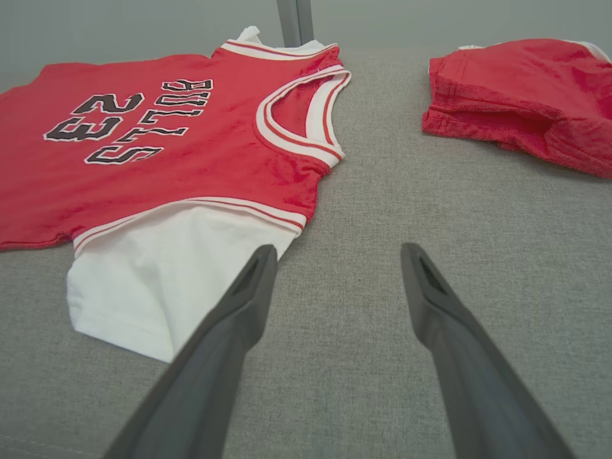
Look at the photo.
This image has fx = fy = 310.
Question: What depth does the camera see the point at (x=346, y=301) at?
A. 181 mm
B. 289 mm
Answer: A.

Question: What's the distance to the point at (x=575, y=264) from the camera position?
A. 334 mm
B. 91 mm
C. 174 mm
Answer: C.

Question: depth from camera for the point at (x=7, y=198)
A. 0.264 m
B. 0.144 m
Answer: A.

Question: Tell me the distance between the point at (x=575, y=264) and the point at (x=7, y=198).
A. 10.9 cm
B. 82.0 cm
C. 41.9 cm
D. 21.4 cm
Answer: C.

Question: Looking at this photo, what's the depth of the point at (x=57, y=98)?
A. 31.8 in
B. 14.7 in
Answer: B.

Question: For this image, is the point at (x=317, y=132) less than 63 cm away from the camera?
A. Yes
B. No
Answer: A.

